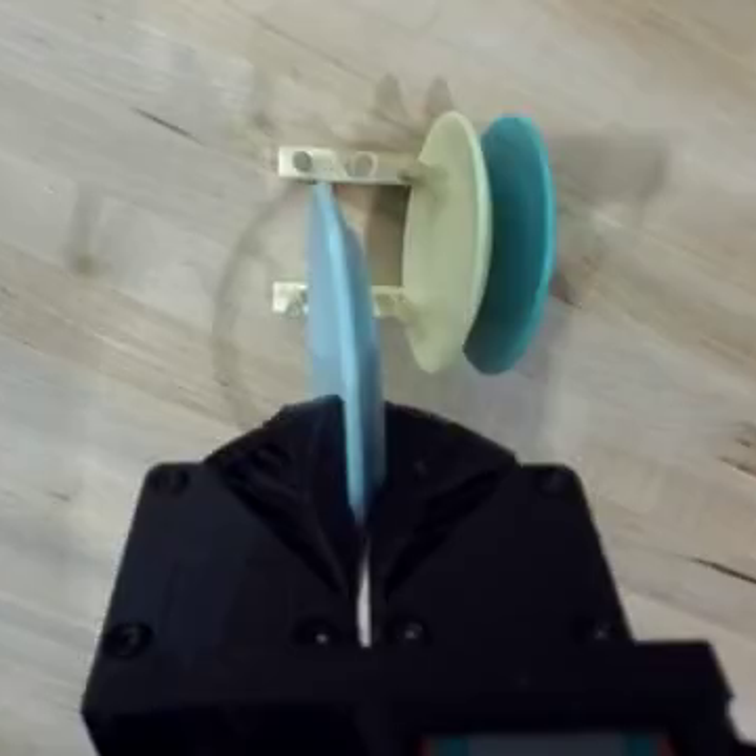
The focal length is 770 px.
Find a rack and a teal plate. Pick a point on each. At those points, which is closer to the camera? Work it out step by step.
Rack: pixel (347, 164), depth ≈ 38.0 cm
Teal plate: pixel (519, 211), depth ≈ 31.0 cm
Compare the depths: 31.0 < 38.0
Answer: teal plate
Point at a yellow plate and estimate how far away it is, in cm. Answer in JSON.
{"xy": [446, 236], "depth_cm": 33.6}
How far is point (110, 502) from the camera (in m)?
0.430
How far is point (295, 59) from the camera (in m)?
0.385
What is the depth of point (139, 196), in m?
0.396
